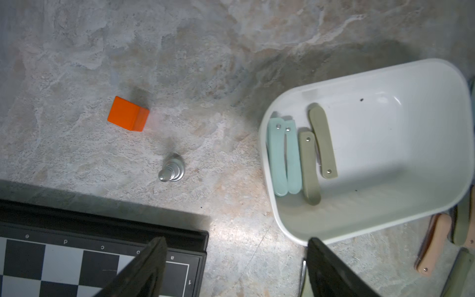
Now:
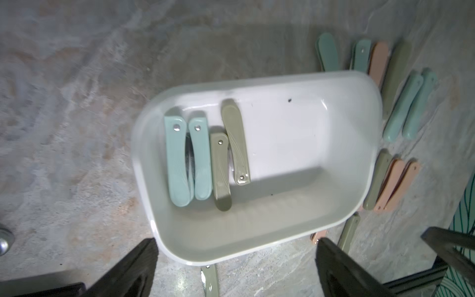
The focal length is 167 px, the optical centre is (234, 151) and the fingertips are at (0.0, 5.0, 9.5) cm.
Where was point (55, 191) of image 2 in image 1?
[224, 143]
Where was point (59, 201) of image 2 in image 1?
[223, 152]
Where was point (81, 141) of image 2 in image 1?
[253, 109]
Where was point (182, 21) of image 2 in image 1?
[343, 44]
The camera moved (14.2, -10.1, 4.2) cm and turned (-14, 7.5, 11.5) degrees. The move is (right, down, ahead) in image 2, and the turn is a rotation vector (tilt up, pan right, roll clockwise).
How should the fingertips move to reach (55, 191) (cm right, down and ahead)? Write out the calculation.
Match in image 1: (224, 143)
Lens distortion: small
With the camera's turn undone = (224, 143) rotated by (14, -7.5, -11.5) degrees = (195, 105)
Shift in x = 195 - 55 = 140 px
Pixels from centre = 195 - 234 = -39 px
Depth = (focal length * move right - pixels from centre * move ahead) / shift = (167 * 14.2 - (-39) * 4.2) / 140 = (2371.4 - (-163.8)) / 140 = 2535.2 / 140 = 18.1 cm
Right of the camera: about -19.5 cm
Down from the camera: about 4.0 cm
From the fingertips = (right, down, depth) - fingertips = (-19.5, 4.0, 18.1) - (0.0, 5.0, 9.5) = (-19.5, -1.0, 8.6) cm
If I closed now, would that point be between the fingertips? no
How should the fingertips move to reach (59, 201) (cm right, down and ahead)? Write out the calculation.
Match in image 1: (223, 152)
Lens distortion: small
With the camera's turn undone = (223, 152) rotated by (14, -7.5, -11.5) degrees = (196, 115)
Shift in x = 196 - 59 = 137 px
Pixels from centre = 196 - 234 = -38 px
Depth = (focal length * move right - pixels from centre * move ahead) / shift = (167 * 14.2 - (-38) * 4.2) / 137 = (2371.4 - (-159.6)) / 137 = 2531 / 137 = 18.5 cm
Right of the camera: about -19.5 cm
Down from the camera: about 5.2 cm
From the fingertips = (right, down, depth) - fingertips = (-19.5, 5.2, 18.5) - (0.0, 5.0, 9.5) = (-19.5, 0.2, 9.0) cm
If I closed now, would that point be between the fingertips? no
